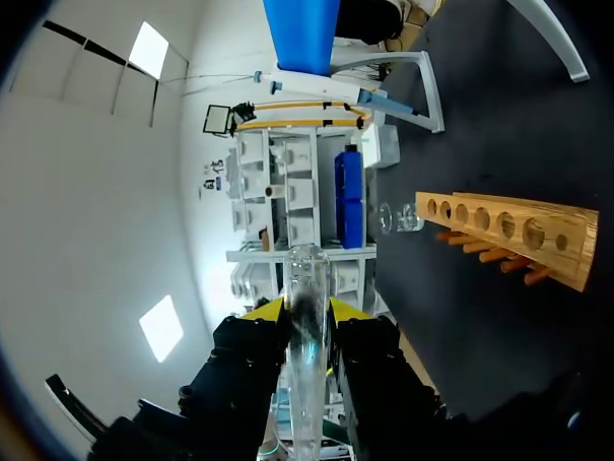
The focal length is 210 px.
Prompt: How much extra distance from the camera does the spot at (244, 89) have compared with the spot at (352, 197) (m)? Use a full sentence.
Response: Compared with the spot at (352, 197), the spot at (244, 89) is farther from the lens by 0.31 m.

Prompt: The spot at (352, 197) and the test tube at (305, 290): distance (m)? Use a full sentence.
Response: The distance separating the spot at (352, 197) and the test tube at (305, 290) is roughly 1.74 m.

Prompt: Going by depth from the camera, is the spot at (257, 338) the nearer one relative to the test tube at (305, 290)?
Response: Yes.

